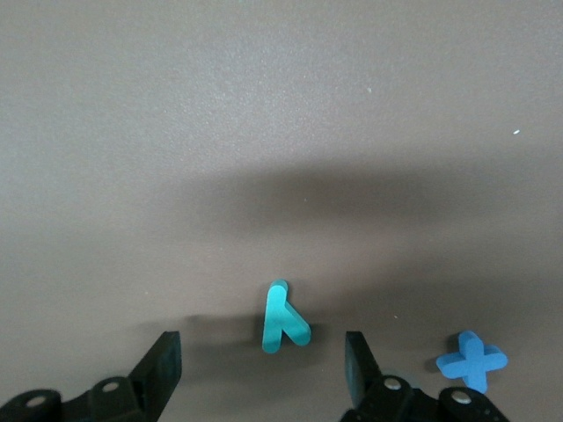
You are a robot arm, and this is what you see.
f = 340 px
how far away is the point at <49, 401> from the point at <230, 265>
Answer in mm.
That's roughly 83 millimeters.
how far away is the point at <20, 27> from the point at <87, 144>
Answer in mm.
That's roughly 56 millimeters.
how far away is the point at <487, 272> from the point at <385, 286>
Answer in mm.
That's roughly 48 millimeters.
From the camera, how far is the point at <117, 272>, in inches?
I'd say 6.6 inches.
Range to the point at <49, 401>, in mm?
Estimated at 100 millimeters.
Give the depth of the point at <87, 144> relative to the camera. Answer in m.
0.156 meters or so.
